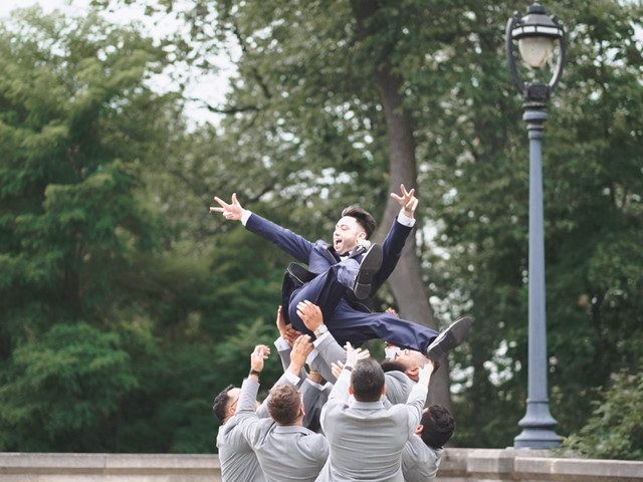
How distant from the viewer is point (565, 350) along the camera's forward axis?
1261 inches

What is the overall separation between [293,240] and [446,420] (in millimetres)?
1685

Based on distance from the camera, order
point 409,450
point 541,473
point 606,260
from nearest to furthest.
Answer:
1. point 409,450
2. point 541,473
3. point 606,260

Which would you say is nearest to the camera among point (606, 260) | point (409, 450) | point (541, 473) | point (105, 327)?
point (409, 450)

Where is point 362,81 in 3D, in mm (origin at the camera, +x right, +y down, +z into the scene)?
(823, -3220, 34640)

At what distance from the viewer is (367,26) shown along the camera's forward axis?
106 feet

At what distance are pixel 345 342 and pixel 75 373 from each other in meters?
21.6

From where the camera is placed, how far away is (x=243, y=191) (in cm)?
4053

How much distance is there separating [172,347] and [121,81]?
6.57 meters

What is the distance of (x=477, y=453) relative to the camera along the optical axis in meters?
14.7

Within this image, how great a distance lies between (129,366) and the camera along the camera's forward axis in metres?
34.3

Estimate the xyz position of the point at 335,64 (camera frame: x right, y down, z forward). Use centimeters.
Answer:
(27, -355, 3446)

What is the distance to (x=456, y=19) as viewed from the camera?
3233 centimetres

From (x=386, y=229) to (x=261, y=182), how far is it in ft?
29.5

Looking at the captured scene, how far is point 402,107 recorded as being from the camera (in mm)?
31596

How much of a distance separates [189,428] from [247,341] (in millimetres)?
2515

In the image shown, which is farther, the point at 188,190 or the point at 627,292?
the point at 188,190

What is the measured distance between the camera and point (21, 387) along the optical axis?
105 ft

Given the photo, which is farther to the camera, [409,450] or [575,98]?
[575,98]

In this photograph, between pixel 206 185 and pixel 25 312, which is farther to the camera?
pixel 206 185

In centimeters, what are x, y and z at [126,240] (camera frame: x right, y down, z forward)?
(-416, -1, 3651)

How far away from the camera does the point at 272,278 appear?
124 feet

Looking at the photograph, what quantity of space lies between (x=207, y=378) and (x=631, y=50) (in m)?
11.1
